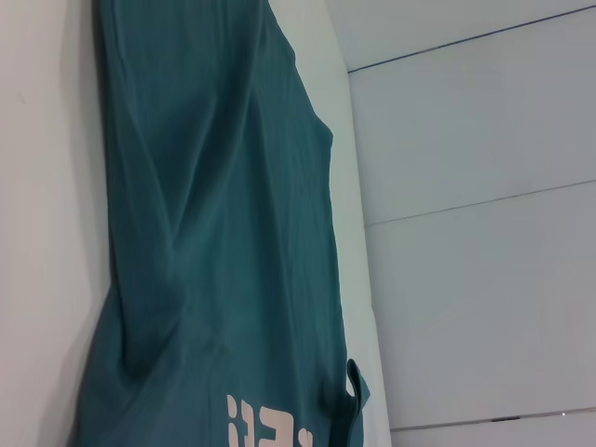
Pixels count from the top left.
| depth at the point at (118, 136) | 0.255 meters |
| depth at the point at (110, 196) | 0.256 meters |
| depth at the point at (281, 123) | 0.587 meters |
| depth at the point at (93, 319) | 0.232 meters |
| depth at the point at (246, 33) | 0.487 meters |
